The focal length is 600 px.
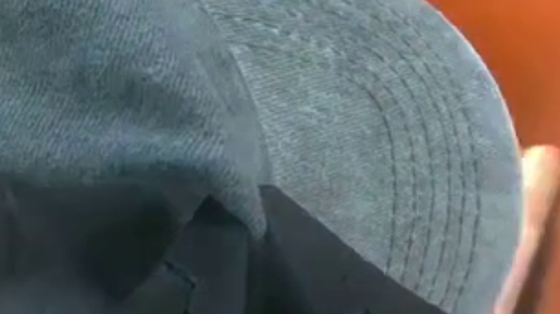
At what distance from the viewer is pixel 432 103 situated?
0.442 feet

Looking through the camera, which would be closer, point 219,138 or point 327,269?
point 327,269

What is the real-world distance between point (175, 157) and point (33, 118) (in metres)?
0.026

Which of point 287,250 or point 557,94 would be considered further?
point 557,94

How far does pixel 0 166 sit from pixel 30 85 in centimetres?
1.5

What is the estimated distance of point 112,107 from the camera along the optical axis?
99 mm

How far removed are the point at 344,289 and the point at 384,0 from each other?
0.257ft

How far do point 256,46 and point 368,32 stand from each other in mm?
25

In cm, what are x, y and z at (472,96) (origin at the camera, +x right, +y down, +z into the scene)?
(4.1, -1.3, 13.6)

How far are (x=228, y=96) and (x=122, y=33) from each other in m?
0.023

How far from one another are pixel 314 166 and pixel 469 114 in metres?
0.037

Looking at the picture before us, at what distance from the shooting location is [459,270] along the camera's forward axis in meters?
0.141

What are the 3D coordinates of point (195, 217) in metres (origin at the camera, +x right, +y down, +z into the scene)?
(-0.013, 0.009, 0.088)

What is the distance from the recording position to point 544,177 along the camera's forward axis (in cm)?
21.2

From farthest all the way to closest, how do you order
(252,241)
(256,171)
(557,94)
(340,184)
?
1. (557,94)
2. (340,184)
3. (256,171)
4. (252,241)

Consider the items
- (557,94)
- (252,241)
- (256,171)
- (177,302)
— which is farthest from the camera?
(557,94)

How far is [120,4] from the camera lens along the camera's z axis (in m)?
0.097

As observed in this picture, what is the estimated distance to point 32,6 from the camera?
9.4 centimetres

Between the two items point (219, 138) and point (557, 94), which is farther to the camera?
point (557, 94)

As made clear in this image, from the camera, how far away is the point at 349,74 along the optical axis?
12.9cm

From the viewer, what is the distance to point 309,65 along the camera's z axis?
12.6 cm

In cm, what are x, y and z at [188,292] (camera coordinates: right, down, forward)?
(-1.0, 1.5, 6.6)

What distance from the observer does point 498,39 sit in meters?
0.221
